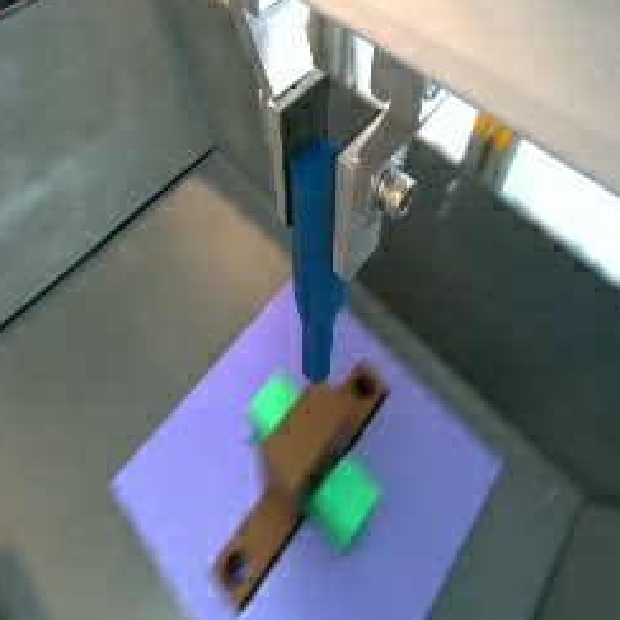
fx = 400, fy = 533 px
How far does the camera sit from the spot at pixel (476, 466)?
A: 12 centimetres
B: 33 centimetres
C: 20 centimetres
Answer:
B
Find the depth of the spot at pixel (237, 199).
A: 52 centimetres
B: 19 centimetres
C: 31 centimetres
D: 88 centimetres
Answer:
A
which of the spot at pixel (163, 440) and the spot at pixel (64, 323) does the camera see from farther away
A: the spot at pixel (64, 323)
B: the spot at pixel (163, 440)
Answer:
A
How far away from the viewer does the spot at pixel (13, 130) sit?
A: 44 centimetres
B: 72 centimetres
Answer:
A
Camera distance of the spot at pixel (168, 323)?
A: 140 centimetres
B: 79 centimetres
C: 44 centimetres
D: 25 centimetres
Answer:
C
Depth to the spot at pixel (565, 8), please.
A: 6 centimetres
B: 20 centimetres
C: 11 centimetres
D: 3 centimetres
Answer:
A
Could you work out the distance between the spot at pixel (168, 323) and the spot at pixel (13, 130)?
A: 24 centimetres
B: 16 centimetres
Answer:
A
